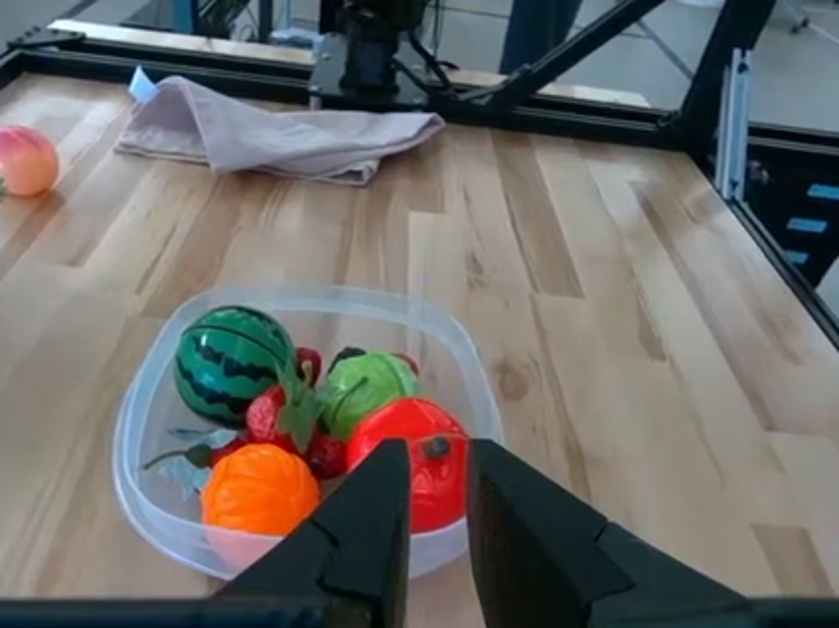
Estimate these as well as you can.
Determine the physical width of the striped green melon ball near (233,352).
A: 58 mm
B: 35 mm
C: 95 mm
A: 58 mm
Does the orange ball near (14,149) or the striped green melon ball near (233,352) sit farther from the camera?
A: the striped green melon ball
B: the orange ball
B: the orange ball
